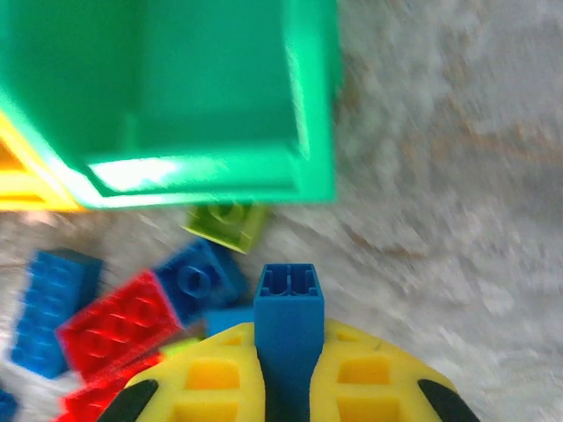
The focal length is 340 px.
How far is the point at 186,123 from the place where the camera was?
185mm

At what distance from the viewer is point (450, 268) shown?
0.503 ft

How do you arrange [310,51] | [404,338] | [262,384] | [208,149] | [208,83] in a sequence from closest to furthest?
[262,384], [310,51], [208,149], [404,338], [208,83]

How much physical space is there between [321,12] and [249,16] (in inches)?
4.02

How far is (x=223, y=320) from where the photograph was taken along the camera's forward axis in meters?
0.146

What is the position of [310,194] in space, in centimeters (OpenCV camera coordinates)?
(1.1, -0.7, 13.6)

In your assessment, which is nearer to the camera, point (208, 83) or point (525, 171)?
point (525, 171)

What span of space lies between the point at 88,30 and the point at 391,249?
0.567ft

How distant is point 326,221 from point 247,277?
5.0 centimetres

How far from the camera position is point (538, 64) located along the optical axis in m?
0.149

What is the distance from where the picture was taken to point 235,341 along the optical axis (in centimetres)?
8.0

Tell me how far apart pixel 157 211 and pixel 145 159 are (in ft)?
0.186

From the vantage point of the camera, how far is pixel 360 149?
0.544ft

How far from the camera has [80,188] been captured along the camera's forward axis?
0.500 feet

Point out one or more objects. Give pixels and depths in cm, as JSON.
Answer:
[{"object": "blue brick", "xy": [288, 308], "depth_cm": 7.7}, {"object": "green bin", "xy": [308, 105], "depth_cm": 10.8}]

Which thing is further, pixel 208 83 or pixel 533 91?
pixel 208 83

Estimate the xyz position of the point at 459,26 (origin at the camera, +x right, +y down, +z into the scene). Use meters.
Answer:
(0.082, -0.086, 0.157)

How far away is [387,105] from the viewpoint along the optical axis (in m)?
0.164
